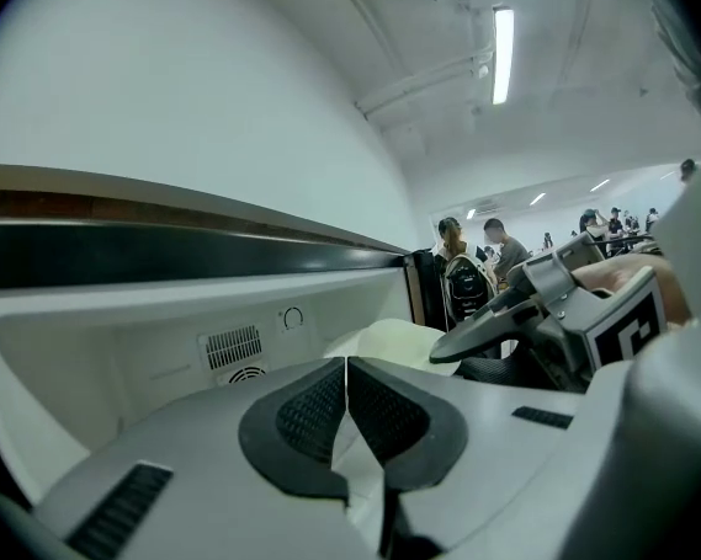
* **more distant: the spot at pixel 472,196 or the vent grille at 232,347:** the spot at pixel 472,196
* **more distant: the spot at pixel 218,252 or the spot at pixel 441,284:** the spot at pixel 441,284
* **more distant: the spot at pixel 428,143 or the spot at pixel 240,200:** the spot at pixel 428,143
